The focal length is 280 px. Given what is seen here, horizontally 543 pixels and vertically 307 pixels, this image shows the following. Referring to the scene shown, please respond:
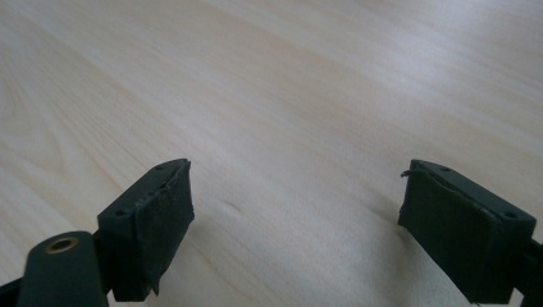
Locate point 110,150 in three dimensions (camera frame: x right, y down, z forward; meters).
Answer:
(-0.074, -0.001, 0.128)

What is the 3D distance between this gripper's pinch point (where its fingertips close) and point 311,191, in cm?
1.3

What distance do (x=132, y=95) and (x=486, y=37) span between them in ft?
0.67

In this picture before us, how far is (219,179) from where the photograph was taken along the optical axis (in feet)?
0.39

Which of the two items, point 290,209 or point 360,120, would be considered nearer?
point 290,209

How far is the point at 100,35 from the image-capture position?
171mm

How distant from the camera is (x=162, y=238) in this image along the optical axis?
72 millimetres

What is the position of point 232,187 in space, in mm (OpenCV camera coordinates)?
(-16, 14, 117)

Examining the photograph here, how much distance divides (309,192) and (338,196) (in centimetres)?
1.2

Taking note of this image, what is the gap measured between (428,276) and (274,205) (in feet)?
0.20

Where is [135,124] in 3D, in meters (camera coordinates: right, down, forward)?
(-0.066, -0.014, 0.135)

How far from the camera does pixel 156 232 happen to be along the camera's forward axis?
6.9 centimetres

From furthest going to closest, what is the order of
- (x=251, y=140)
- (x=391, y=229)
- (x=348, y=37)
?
(x=348, y=37) > (x=251, y=140) > (x=391, y=229)

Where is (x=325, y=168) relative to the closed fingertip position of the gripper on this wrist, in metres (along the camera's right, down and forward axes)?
(0.015, 0.000, 0.009)

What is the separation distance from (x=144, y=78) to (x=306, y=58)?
0.09 m

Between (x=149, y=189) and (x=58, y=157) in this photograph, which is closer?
(x=149, y=189)

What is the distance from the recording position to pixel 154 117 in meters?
0.14

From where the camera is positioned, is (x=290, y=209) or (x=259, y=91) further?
(x=259, y=91)

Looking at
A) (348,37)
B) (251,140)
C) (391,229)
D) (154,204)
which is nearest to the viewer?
(154,204)

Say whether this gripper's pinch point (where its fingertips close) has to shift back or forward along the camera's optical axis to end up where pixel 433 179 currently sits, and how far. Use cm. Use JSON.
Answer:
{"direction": "back", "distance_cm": 3.6}

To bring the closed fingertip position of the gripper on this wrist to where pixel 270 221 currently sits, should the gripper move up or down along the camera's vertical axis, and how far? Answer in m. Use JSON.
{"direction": "down", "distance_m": 0.020}

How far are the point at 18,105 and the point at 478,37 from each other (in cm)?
25.7

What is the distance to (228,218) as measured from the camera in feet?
0.36

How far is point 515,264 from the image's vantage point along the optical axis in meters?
0.06

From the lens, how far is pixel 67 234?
0.201 feet

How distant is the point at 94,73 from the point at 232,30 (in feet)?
0.27

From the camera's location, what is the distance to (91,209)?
113 millimetres
